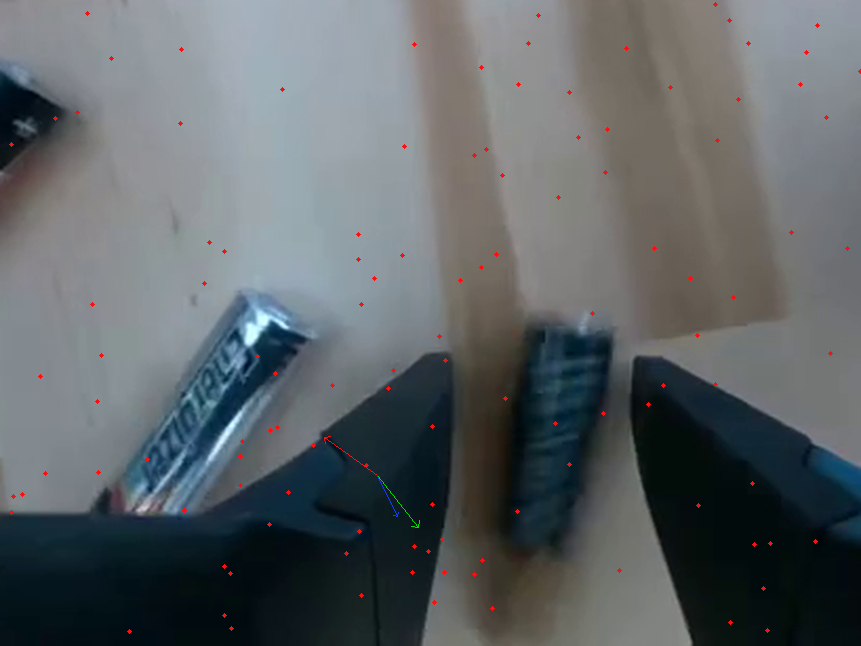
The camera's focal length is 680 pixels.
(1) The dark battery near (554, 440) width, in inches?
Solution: 0.5
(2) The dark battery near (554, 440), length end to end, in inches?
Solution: 1.5
